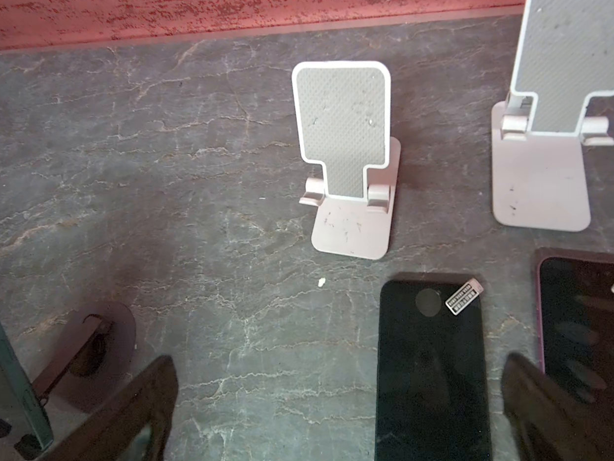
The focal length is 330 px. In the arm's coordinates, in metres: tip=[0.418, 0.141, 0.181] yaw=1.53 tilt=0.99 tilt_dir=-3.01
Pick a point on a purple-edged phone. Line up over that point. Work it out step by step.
Purple-edged phone: pixel (603, 339)
Spot straight below the gripper: (388, 379)
Offset right in the image ≈ 0.139 m
Offset up in the image ≈ 0.020 m
Image right, in the arm's axes = (cos(yaw), sin(yaw)) = (cos(1.53), sin(1.53)) = (0.041, 0.999)
Image up, in the arm's axes = (-sin(yaw), cos(yaw)) = (-0.999, 0.041)
Move = offset right * image right + offset up * image up = 0.139 * (0.041, 0.999) + 0.020 * (-0.999, 0.041) = (-0.014, 0.140) m
Goal = tip + move = (0.418, 0.141) + (-0.014, 0.140) = (0.404, 0.281) m
Distance to move = sqrt((-0.014)^2 + 0.140^2) = 0.141 m
Lined up before the move (within 0.02 m)? 0.141 >= 0.02, so no
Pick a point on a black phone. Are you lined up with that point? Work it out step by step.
Black phone: pixel (429, 386)
Spot straight below the gripper: (388, 379)
Offset right in the image ≈ 0.027 m
Offset up in the image ≈ -0.004 m
Image right, in the arm's axes = (cos(yaw), sin(yaw)) = (cos(1.53), sin(1.53)) = (0.041, 0.999)
Image up, in the arm's axes = (-sin(yaw), cos(yaw)) = (-0.999, 0.041)
Move = offset right * image right + offset up * image up = 0.027 * (0.041, 0.999) + (-0.004) * (-0.999, 0.041) = (0.005, 0.027) m
Goal = tip + move = (0.418, 0.141) + (0.005, 0.027) = (0.423, 0.168) m
Distance to move = sqrt(0.005^2 + 0.027^2) = 0.027 m
Lined up (within 0.02 m)? 0.027 >= 0.02, so no
